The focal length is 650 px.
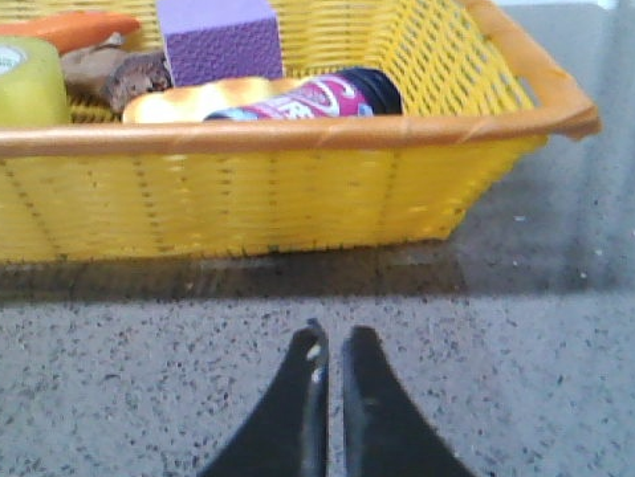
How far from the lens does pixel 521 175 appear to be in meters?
0.317

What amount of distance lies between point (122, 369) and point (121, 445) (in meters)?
0.031

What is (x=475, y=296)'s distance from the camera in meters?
0.241

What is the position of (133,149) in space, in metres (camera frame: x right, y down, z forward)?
(-0.054, -0.026, 0.190)

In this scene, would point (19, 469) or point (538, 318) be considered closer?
point (19, 469)

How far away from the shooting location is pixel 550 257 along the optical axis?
10.23 inches

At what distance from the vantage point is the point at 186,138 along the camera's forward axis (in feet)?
0.617

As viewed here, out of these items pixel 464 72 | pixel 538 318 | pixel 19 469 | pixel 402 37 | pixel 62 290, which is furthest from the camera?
pixel 402 37

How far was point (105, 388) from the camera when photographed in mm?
210

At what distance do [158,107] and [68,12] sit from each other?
0.181 m

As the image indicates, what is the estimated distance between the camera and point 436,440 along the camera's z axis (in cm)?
8.0

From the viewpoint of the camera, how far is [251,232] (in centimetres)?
23.4

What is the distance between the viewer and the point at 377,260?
0.860ft

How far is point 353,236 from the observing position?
0.778 ft

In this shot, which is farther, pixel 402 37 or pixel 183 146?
pixel 402 37

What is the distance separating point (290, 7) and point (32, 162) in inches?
10.55

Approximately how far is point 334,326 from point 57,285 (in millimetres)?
110

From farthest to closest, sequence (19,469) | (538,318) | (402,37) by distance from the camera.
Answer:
(402,37) → (538,318) → (19,469)

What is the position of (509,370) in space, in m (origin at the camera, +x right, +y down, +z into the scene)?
(0.061, 0.042, 0.210)

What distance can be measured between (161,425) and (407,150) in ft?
0.360

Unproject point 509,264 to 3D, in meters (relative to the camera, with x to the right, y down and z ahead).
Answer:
(0.076, 0.010, 0.257)

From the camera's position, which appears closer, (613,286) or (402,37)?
(613,286)

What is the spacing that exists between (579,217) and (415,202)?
0.105m
